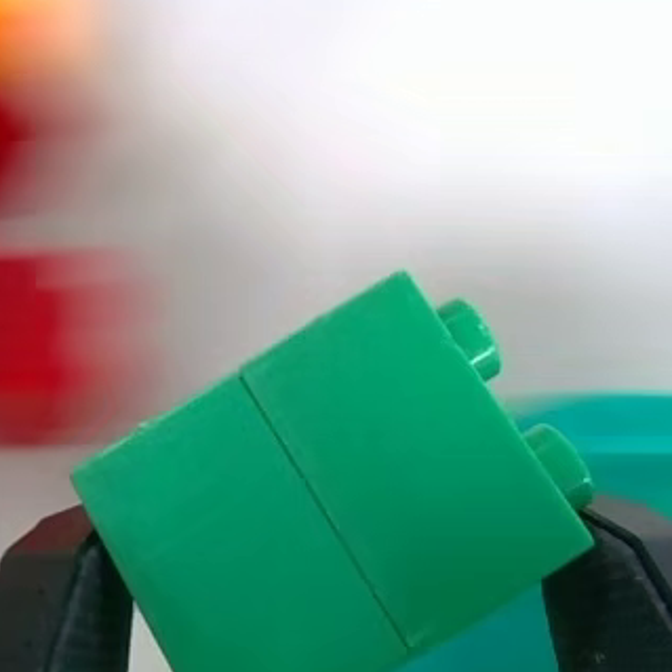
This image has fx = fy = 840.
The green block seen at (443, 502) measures 0.020 meters across.
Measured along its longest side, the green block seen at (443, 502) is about 0.033 meters.
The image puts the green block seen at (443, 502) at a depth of 0.080 meters.
